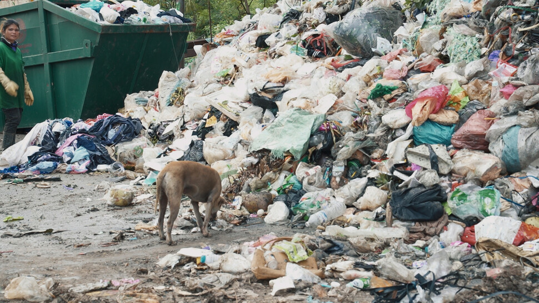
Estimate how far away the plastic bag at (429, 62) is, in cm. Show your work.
Edges: (415, 69), (438, 57)
True size ~ 29.6 cm
Size in pixels = sqrt((438 - 415)**2 + (69 - 57)**2) = 26 px
Focal length ~ 530 px
Distance from the camera = focal length * true size / size in pixels = 530 * 29.6 / 26 = 603.4 cm
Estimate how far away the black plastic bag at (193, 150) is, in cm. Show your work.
Edges: (178, 159), (204, 159)
True size ~ 32.3 cm
Size in pixels = 204 - 178 = 26 px
Distance from the camera = focal length * true size / size in pixels = 530 * 32.3 / 26 = 658.4 cm
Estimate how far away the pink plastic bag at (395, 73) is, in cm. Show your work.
Edges: (382, 75), (407, 72)
True size ~ 29.1 cm
Size in pixels = sqrt((407 - 382)**2 + (75 - 72)**2) = 25 px
Distance from the camera = focal length * true size / size in pixels = 530 * 29.1 / 25 = 616.9 cm
